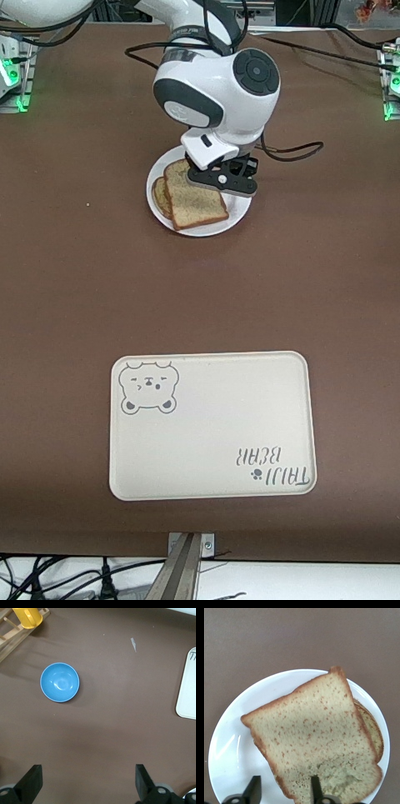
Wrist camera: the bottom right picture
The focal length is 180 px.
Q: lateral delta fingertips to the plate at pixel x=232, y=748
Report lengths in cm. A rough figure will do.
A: 7 centimeters to the left
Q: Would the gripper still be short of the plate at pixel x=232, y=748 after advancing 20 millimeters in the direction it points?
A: Yep
